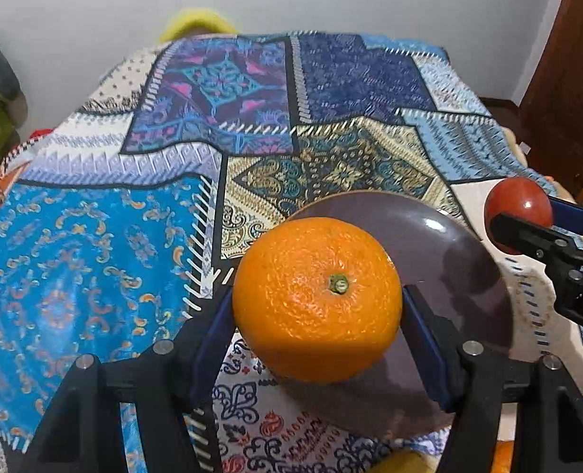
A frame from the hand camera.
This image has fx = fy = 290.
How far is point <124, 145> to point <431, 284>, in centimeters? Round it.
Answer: 32 centimeters.
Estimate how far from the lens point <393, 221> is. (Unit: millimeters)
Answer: 234 millimeters.
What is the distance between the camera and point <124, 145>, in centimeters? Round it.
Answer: 27 centimeters.
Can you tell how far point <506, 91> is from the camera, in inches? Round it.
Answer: 58 inches.
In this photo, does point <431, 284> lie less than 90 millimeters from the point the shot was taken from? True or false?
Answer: False.
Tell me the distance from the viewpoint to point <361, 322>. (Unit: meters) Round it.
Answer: 0.09 meters.
